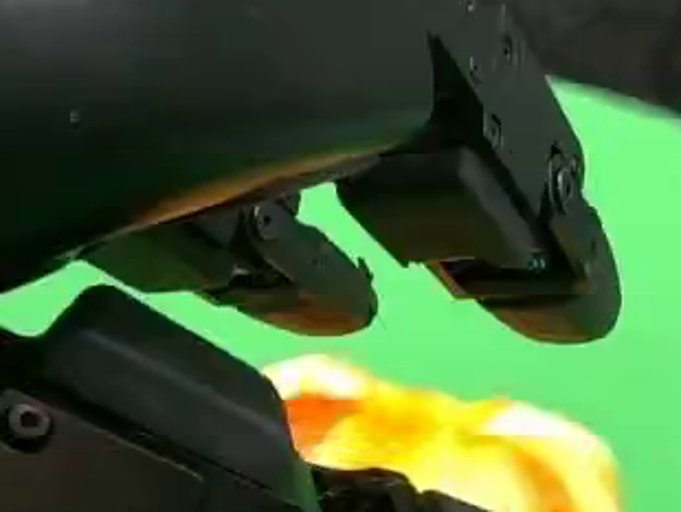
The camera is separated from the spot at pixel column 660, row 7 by 0.934 m.
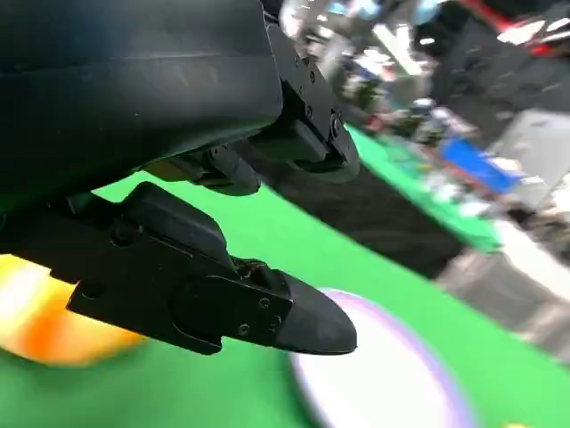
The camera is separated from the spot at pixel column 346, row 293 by 0.389 m.
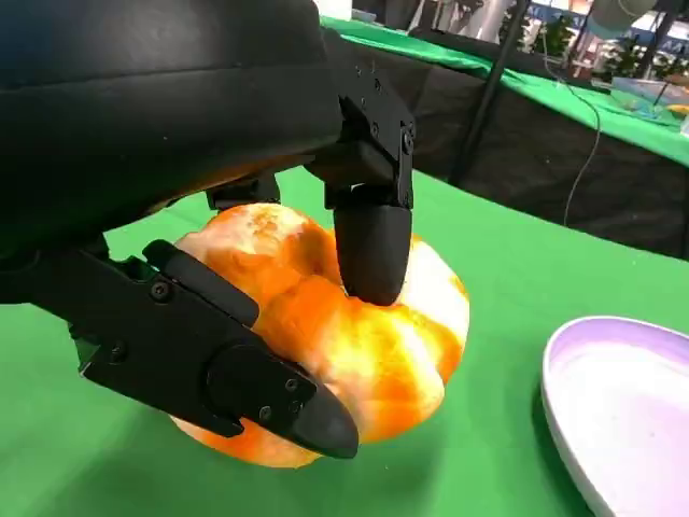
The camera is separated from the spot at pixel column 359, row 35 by 0.937 m.
